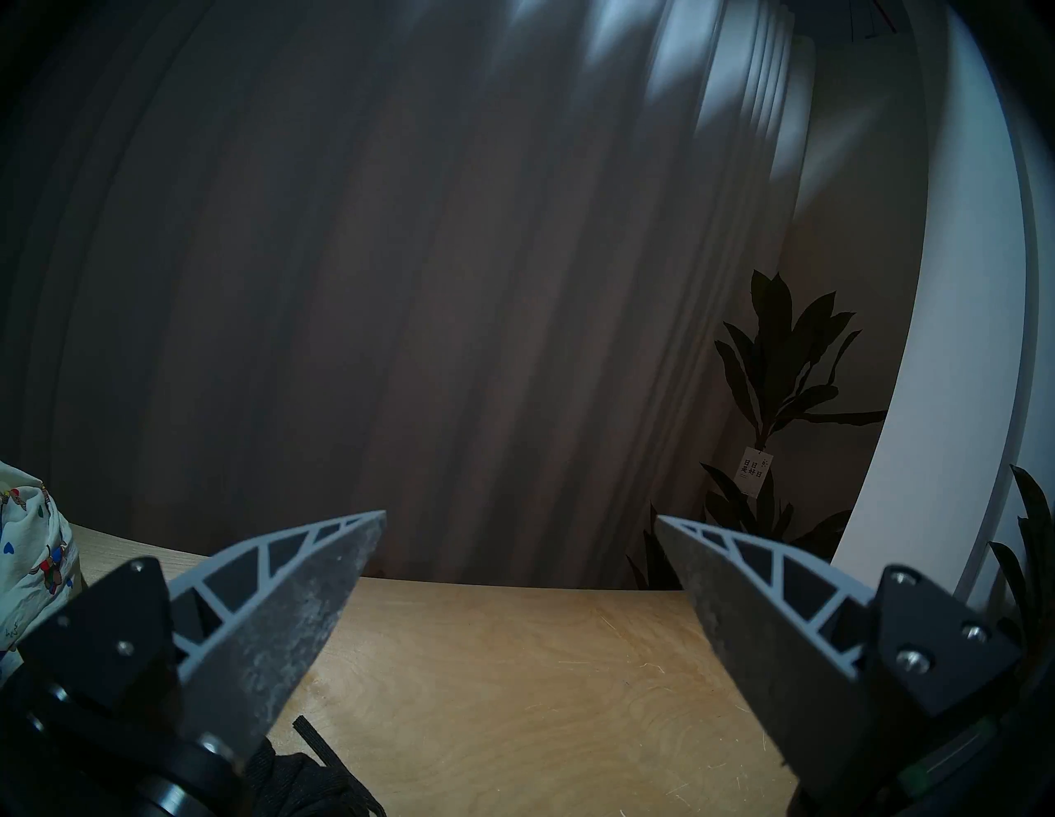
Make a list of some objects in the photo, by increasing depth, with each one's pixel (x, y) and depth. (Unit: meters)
1. grey curtain: [466, 271]; 0.931 m
2. green potted plant: [768, 376]; 0.968 m
3. green potted plant: [659, 575]; 1.121 m

